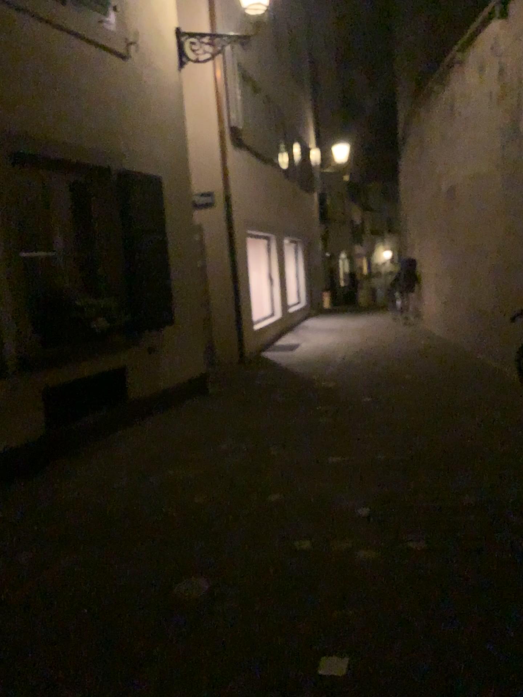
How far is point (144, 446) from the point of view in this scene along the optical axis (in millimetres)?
4938

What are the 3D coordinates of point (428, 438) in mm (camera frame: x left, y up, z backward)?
(-1330, -776, -4684)

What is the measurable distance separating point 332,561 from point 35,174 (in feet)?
12.0

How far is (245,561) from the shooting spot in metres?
3.07

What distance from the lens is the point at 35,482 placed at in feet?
13.9

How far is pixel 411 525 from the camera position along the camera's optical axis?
325 centimetres

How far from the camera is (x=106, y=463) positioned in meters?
4.57

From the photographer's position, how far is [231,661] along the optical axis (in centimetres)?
230

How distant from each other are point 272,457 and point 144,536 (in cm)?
147

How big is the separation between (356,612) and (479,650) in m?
0.51

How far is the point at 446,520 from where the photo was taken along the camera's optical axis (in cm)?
328

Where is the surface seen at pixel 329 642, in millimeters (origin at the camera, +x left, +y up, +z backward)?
(-274, -1196, -2334)

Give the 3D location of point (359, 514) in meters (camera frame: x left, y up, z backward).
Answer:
(-0.58, -1.02, -3.47)

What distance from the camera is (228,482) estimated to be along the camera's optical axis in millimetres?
4168

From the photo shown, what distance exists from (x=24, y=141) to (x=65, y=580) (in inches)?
131

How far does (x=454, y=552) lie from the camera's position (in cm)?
292
